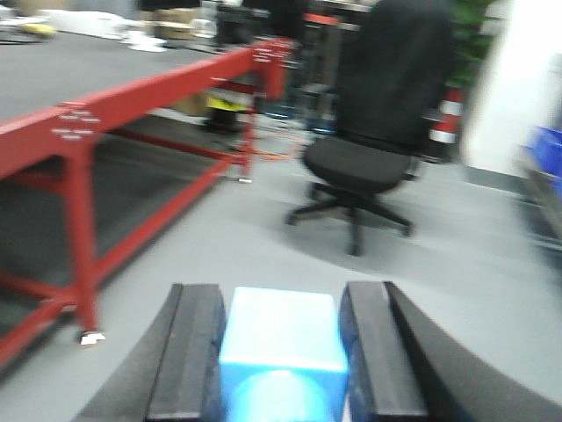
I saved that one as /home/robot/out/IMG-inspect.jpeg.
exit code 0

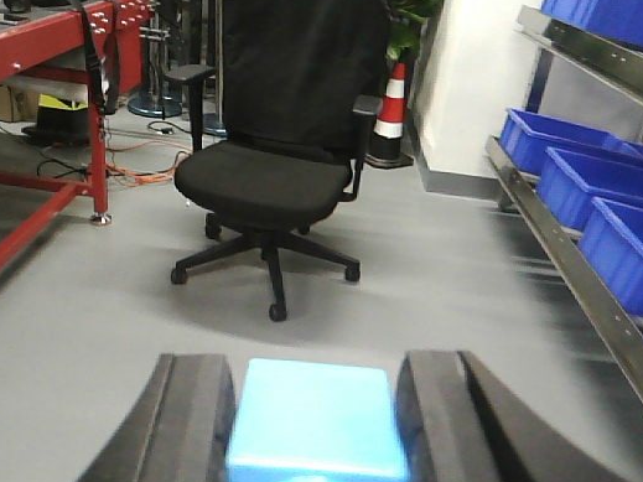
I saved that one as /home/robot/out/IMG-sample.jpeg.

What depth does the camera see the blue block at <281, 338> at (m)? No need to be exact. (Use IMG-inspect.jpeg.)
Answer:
Roughly 0.1 m.
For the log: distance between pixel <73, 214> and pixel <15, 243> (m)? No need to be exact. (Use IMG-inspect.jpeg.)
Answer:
Roughly 0.8 m.
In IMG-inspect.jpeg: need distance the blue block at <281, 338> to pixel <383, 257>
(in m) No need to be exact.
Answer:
Roughly 1.9 m.
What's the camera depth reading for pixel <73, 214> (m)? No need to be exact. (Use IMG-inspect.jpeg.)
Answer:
Roughly 1.2 m.
